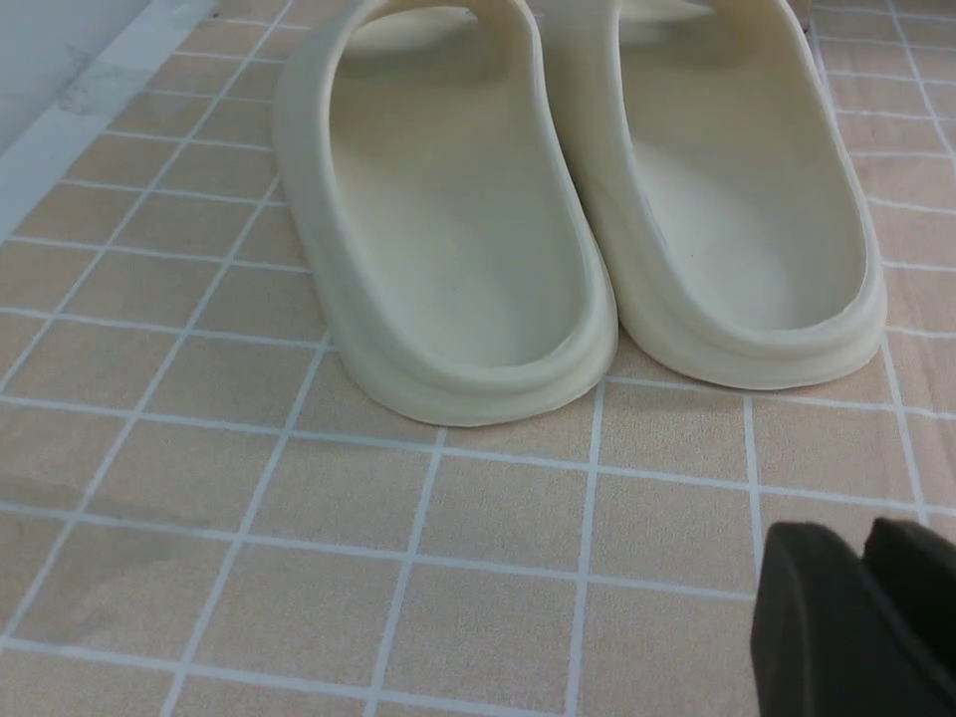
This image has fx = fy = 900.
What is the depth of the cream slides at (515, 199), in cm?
32.5
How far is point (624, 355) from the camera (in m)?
0.31
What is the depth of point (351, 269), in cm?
28.8
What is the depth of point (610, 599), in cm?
24.5
